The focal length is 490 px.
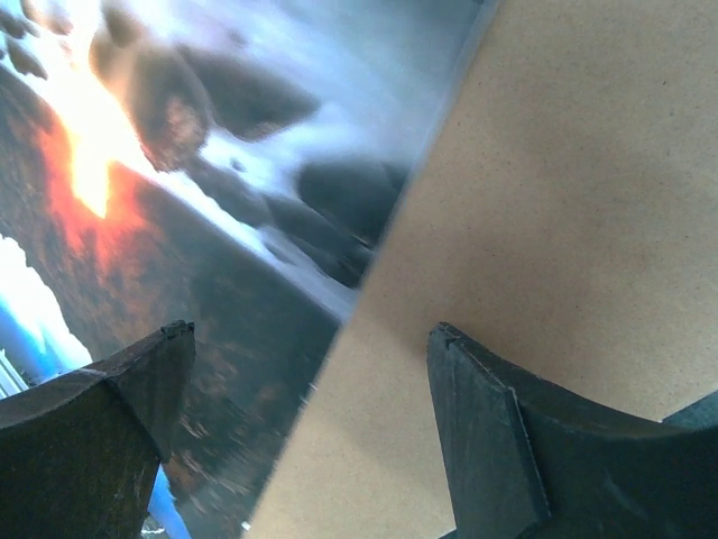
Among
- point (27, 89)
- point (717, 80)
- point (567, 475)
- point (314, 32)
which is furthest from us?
point (27, 89)

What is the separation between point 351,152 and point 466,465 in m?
0.10

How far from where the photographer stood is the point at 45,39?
0.22 metres

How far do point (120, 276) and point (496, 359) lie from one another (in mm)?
198

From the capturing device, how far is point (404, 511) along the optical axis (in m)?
0.18

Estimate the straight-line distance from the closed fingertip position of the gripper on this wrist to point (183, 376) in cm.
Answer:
3.8

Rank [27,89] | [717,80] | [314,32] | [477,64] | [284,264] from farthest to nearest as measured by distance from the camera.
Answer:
[27,89] → [284,264] → [314,32] → [477,64] → [717,80]

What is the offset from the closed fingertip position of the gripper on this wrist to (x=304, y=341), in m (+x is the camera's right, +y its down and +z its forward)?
(-0.005, 0.008, 0.037)

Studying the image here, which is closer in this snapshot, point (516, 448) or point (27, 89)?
point (516, 448)

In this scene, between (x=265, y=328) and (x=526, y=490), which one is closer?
(x=526, y=490)

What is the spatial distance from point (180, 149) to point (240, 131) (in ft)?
0.11

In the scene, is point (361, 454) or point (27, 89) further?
point (27, 89)

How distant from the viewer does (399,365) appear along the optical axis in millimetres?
166

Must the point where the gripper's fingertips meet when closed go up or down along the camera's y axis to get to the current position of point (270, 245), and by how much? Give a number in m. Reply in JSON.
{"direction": "up", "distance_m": 0.028}

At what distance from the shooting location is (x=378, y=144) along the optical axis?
0.15 meters

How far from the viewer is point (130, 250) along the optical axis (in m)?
0.23

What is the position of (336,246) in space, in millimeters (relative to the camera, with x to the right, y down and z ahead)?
(-8, -8, 165)

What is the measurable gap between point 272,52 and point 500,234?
93mm

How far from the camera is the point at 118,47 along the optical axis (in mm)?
194

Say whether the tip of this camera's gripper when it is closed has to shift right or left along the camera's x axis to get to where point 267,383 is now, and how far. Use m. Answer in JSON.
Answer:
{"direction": "left", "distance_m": 0.023}

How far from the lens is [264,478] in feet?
0.73

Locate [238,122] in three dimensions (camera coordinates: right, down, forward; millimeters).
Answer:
(-43, -52, 172)

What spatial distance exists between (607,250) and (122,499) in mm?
125

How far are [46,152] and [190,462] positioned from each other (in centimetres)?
17.9

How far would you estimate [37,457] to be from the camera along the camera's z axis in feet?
0.22

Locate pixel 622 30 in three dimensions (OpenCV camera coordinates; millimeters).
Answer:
(58, -53, 111)

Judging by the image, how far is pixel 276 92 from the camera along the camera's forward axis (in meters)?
0.16
